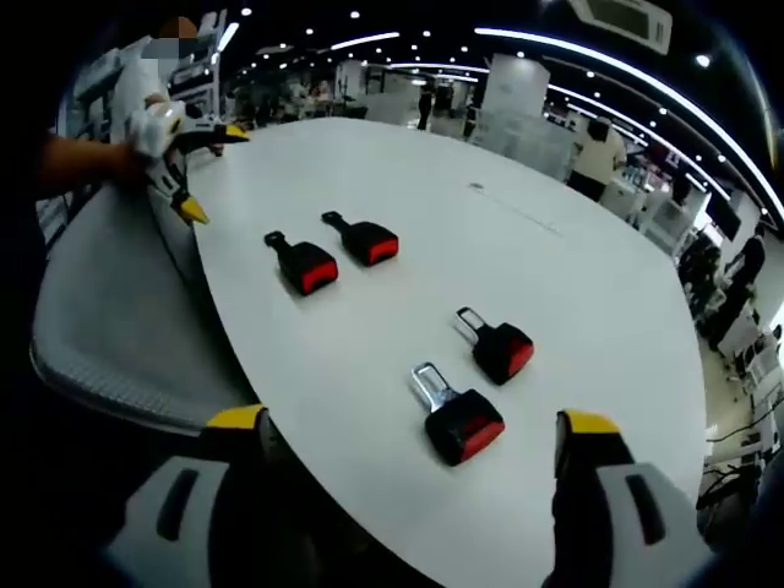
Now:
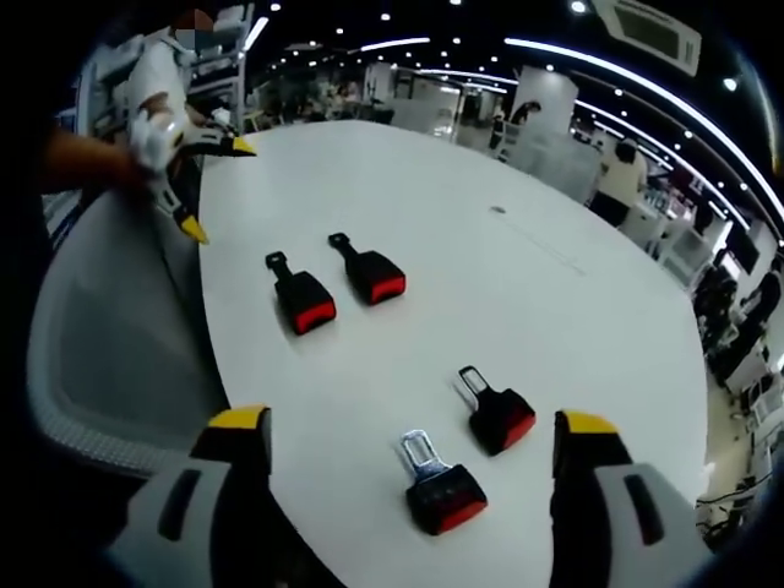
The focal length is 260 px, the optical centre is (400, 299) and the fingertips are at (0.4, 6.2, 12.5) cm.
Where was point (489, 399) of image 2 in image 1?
[487, 334]
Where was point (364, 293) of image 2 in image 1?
[361, 257]
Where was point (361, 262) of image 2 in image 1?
[356, 231]
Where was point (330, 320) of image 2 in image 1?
[332, 281]
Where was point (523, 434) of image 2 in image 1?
[525, 363]
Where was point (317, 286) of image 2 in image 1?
[318, 250]
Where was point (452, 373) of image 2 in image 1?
[450, 314]
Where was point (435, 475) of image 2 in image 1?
[449, 402]
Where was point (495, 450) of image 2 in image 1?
[501, 380]
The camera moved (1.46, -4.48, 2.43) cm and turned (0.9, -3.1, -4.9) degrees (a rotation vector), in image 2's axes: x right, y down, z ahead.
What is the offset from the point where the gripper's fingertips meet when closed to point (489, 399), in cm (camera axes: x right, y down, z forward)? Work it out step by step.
Same point in image 1: (487, 334)
Lens distortion: too large to triangulate
Estimated depth ≈ 20.8 cm
Right of the camera ≈ 7.9 cm
Down from the camera ≈ 8.9 cm
From the fingertips = (right, down, depth) - fingertips = (7.9, 8.9, 20.8) - (0.4, 6.2, 12.5) = (7.5, 2.7, 8.3) cm
Between the fingers? no
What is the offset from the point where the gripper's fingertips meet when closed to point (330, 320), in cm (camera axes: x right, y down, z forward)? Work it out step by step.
Same point in image 1: (332, 281)
Lens distortion: small
Corrected for the turn = (332, 281) rotated by (-0.9, 3.1, 4.9) degrees = (348, 280)
Parallax in y = 280 - 320 = -40 px
Pixels from centre = 280 - 299 = -19 px
Depth = (focal length · move down - pixels from centre · move ahead) / parallax = (260 · (-4.48) - (-19) · 2.43) / (-40) = (-1164.8 - (-46.17)) / (-40) = -1118.63 / (-40) = 28.0 cm
Right of the camera ≈ -7.8 cm
Down from the camera ≈ 2.3 cm
From the fingertips = (right, down, depth) - fingertips = (-7.8, 2.3, 28.0) - (0.4, 6.2, 12.5) = (-8.2, -3.9, 15.5) cm
Between the fingers? no
